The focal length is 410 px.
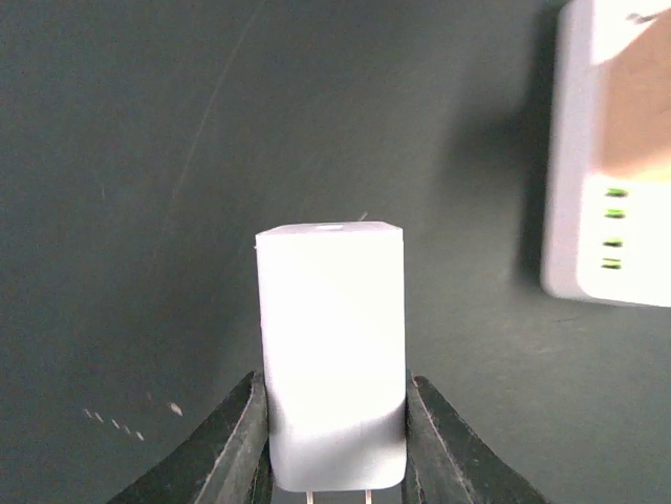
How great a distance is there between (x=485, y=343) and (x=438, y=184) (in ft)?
0.267

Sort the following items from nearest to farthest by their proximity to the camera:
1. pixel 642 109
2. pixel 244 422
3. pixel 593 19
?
pixel 244 422
pixel 642 109
pixel 593 19

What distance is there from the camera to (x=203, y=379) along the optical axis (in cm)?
19.4

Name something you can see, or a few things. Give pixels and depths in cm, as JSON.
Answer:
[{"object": "plug", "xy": [331, 347], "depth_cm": 8.1}]

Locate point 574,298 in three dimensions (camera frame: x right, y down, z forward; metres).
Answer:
(0.110, 0.020, 0.189)

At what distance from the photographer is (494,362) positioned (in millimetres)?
199

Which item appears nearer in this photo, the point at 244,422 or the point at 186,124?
the point at 244,422

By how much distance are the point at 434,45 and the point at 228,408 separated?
0.669ft

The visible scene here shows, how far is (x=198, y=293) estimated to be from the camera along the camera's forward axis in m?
0.198

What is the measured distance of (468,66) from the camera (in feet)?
0.689

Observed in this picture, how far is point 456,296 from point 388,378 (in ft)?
0.422

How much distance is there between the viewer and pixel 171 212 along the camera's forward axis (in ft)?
0.657

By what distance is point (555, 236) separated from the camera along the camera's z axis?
196 millimetres

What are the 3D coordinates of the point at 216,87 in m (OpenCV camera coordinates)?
(-0.060, -0.084, 0.206)

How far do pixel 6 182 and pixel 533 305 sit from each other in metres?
0.265

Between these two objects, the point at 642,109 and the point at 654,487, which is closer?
the point at 642,109

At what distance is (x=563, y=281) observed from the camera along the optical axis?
0.185 m

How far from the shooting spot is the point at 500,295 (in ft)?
0.661
